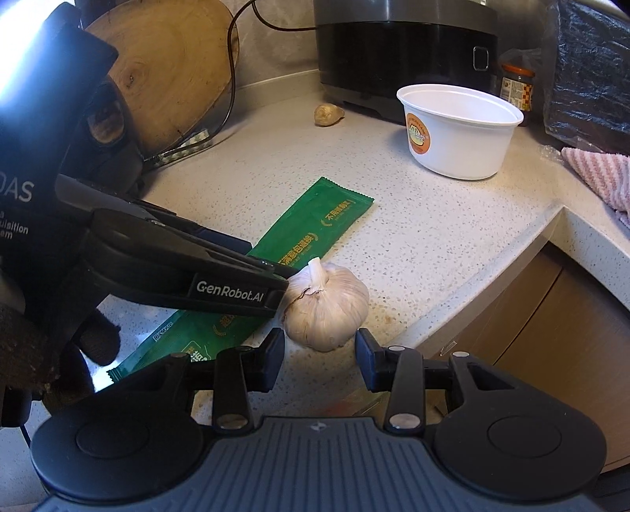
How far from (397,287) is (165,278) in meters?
0.150

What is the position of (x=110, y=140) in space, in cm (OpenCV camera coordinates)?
(-23.4, -14.3, 24.6)

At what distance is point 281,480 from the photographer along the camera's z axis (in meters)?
0.042

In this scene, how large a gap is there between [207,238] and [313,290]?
8.5cm

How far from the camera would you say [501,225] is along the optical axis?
22.6 cm

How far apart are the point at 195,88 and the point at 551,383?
74.1cm

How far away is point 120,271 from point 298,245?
0.500 ft

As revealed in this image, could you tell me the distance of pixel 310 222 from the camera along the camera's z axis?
233 mm

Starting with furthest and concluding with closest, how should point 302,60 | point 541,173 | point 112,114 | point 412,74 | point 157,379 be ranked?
point 302,60 > point 412,74 > point 541,173 > point 112,114 > point 157,379

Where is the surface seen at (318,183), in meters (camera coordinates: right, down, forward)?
(0.000, -0.077, 0.266)

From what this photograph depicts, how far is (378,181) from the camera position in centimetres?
28.9

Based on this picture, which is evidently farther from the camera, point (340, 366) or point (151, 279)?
point (340, 366)

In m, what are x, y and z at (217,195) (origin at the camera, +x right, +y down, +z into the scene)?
(-0.114, -0.081, 0.310)

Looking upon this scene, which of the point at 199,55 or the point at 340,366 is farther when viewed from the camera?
the point at 199,55

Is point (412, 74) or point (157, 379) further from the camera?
point (412, 74)

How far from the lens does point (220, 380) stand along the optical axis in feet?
0.242

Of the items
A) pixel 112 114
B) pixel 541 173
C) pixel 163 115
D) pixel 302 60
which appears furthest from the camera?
pixel 302 60

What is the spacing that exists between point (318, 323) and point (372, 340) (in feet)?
0.089

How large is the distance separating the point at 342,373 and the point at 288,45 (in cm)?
66.2

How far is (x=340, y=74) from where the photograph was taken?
0.425 metres

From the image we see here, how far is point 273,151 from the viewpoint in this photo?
376mm

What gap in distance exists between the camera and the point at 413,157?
0.324 m

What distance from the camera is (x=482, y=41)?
0.285 meters
